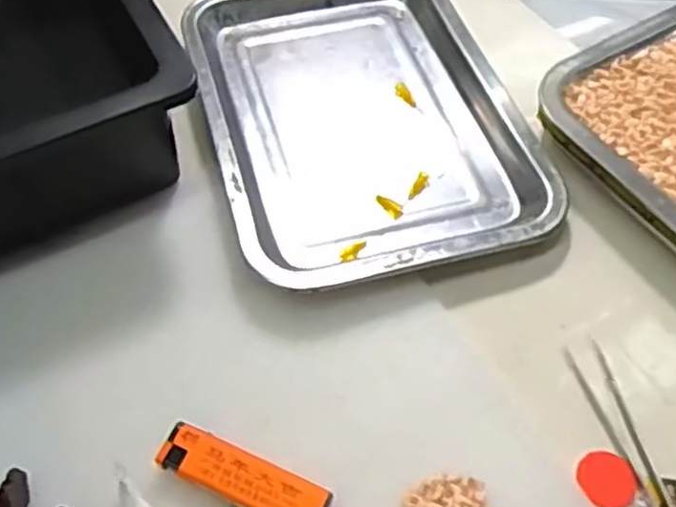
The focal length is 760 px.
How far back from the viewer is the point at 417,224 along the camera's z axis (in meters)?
0.431

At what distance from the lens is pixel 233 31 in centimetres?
52.1

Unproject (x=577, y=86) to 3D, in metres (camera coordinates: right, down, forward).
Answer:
(0.142, -0.100, 0.458)

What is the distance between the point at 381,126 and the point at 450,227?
0.091 metres

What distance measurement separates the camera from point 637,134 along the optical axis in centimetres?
44.2

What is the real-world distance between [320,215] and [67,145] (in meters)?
0.147

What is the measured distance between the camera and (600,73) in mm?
466

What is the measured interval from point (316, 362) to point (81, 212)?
0.156m

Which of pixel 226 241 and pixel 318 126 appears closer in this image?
pixel 226 241

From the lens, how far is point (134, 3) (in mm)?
403

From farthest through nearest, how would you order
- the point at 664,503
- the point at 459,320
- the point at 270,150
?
the point at 270,150
the point at 459,320
the point at 664,503

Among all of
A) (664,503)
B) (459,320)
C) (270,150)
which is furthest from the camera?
(270,150)

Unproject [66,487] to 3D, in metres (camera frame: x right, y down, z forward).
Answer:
(-0.126, 0.109, 0.349)

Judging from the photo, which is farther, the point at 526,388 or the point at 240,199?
the point at 240,199

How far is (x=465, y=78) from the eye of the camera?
49.6cm

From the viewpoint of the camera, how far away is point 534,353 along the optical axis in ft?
1.280

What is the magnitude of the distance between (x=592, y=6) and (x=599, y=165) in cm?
18.5

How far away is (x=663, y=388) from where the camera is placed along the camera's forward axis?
382 mm

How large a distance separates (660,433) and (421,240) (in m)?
0.147

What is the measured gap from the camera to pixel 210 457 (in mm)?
347

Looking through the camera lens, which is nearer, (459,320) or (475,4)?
(459,320)

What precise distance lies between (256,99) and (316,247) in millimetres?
131

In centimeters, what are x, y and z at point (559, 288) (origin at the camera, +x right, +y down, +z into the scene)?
(11.6, 1.8, 41.0)
